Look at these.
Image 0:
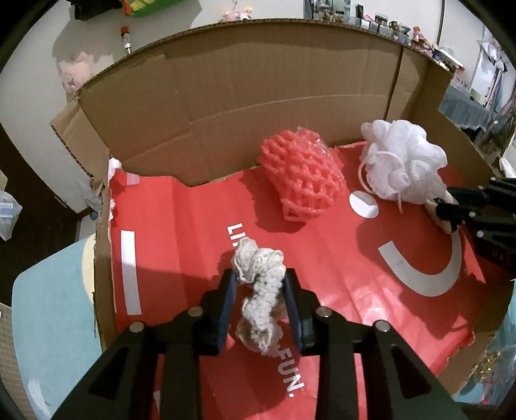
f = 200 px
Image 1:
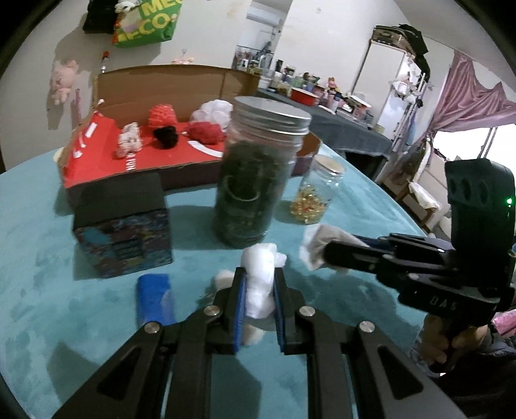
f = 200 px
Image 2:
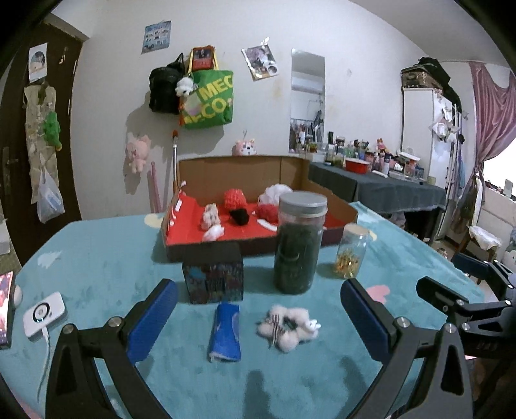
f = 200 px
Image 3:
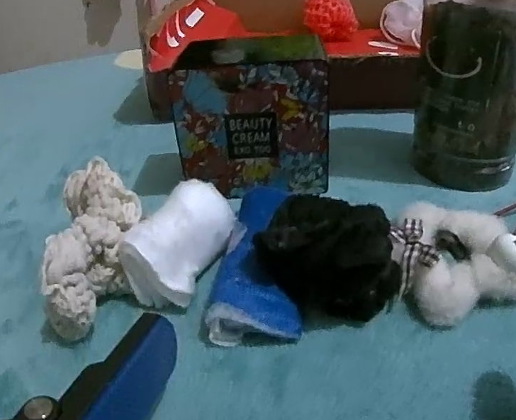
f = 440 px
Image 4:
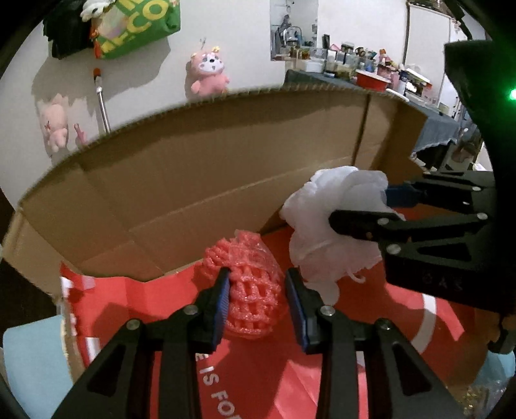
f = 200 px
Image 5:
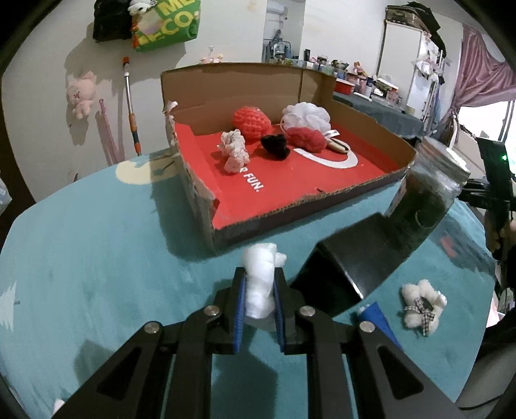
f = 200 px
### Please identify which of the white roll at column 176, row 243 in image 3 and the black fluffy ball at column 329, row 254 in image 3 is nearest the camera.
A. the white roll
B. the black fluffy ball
B.

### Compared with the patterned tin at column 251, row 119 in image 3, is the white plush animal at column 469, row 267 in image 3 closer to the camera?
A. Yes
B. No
A.

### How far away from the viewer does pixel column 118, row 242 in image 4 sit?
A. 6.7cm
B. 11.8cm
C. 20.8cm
B.

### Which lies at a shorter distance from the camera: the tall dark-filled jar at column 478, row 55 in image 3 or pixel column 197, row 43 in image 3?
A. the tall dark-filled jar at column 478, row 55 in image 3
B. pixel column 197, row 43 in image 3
A.

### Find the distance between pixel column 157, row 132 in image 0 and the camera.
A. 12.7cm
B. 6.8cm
A.

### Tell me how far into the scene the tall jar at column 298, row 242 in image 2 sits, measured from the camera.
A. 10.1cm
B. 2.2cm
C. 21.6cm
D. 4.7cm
C.

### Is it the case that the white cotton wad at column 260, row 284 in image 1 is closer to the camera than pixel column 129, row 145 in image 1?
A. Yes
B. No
A.

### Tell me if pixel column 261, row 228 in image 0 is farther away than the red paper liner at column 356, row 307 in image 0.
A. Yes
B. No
A.

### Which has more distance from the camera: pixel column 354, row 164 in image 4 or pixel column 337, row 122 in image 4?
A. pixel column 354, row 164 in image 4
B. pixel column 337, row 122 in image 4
A.

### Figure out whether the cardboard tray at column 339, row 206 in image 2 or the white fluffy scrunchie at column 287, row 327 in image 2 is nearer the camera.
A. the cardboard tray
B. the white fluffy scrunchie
B.

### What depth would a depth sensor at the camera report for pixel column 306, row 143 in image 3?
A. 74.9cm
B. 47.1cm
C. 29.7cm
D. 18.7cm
D.

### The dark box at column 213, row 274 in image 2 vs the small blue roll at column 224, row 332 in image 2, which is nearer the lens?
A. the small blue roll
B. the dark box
A.

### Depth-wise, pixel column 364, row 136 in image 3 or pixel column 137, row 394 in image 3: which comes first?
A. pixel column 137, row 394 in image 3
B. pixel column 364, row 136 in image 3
A.

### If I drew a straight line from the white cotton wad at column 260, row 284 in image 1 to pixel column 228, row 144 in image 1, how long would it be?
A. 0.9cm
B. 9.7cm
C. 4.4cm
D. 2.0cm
B.

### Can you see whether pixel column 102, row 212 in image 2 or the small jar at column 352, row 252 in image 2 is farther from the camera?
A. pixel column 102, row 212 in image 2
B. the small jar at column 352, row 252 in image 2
A.

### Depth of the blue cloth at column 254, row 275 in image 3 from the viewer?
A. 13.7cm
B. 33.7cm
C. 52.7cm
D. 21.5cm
A.

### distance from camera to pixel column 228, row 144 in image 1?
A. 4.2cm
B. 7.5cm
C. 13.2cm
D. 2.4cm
C.

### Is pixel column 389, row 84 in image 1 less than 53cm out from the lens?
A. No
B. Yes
A.

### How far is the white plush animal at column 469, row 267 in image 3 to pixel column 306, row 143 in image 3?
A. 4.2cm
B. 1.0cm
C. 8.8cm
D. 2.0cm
C.

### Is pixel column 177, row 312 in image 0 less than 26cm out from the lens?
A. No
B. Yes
B.

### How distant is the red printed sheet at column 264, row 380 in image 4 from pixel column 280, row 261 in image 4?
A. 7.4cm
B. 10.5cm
B.

